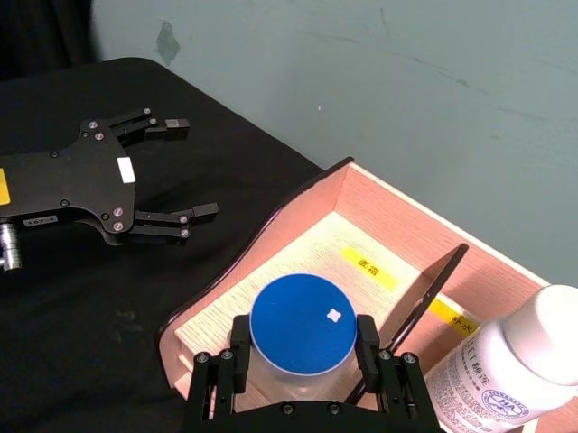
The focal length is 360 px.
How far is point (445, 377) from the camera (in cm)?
19.2
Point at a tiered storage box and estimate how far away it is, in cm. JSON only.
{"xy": [272, 236], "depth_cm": 25.4}
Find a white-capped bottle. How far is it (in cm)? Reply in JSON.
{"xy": [506, 370], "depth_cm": 15.6}
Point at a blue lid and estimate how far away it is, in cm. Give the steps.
Location: (302, 326)
Opposite edges: (249, 324), (356, 324)
Span in the image = 356 − 249 = 107 px
Actual span ≈ 4.8 cm
Distance from the camera = focal length × actual span / span in the image = 360 × 4.8 / 107 = 16.1 cm
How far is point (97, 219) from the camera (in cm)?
22.5
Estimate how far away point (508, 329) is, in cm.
15.9
